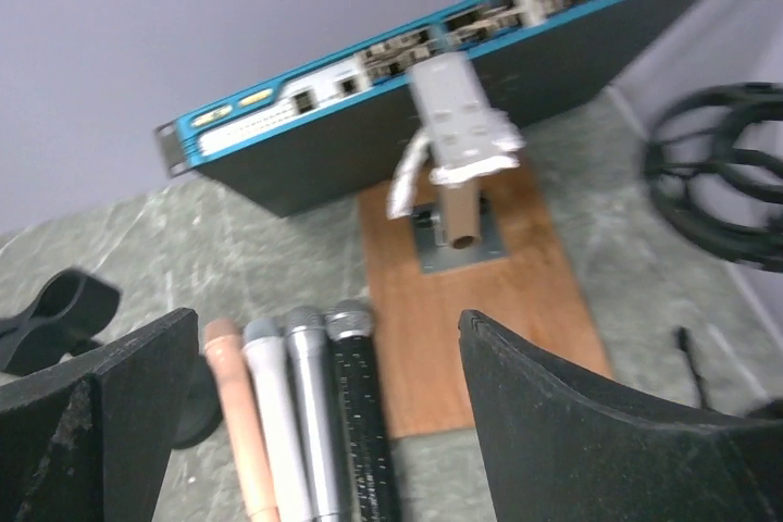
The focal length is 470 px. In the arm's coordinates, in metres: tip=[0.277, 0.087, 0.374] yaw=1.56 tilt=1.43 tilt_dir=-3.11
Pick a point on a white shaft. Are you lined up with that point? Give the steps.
White shaft: at (265, 352)
Where the gripper would land, going straight down: (443, 474)
Error right in the image ≈ -0.174 m
Error up in the image ≈ 0.121 m
Image right, in the arm's axes = (cos(yaw), sin(yaw)) = (cos(1.56), sin(1.56)) = (0.011, 1.000)
Image up, in the arm's axes = (-sin(yaw), cos(yaw)) = (-1.000, 0.011)
Move = error right × image right + error up × image up = -0.174 × (0.011, 1.000) + 0.121 × (-1.000, 0.011) = (-0.123, -0.173) m
Target = tip + move = (0.277, 0.087) + (-0.123, -0.173) = (0.154, -0.086) m
Length of the move = √((-0.123)² + (-0.173)²) = 0.212 m
Lined up (within 0.02 m)? 0.212 ≥ 0.02, so no
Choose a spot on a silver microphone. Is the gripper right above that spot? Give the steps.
Silver microphone: at (305, 321)
Where the gripper would land, going straight down: (443, 474)
Error right in the image ≈ -0.131 m
Error up in the image ≈ 0.154 m
Image right, in the arm's axes = (cos(yaw), sin(yaw)) = (cos(1.56), sin(1.56)) = (0.011, 1.000)
Image up, in the arm's axes = (-sin(yaw), cos(yaw)) = (-1.000, 0.011)
Move = error right × image right + error up × image up = -0.131 × (0.011, 1.000) + 0.154 × (-1.000, 0.011) = (-0.155, -0.129) m
Target = tip + move = (0.277, 0.087) + (-0.155, -0.129) = (0.122, -0.042) m
Length of the move = √((-0.155)² + (-0.129)²) = 0.202 m
Lined up (within 0.02 m)? 0.202 ≥ 0.02, so no
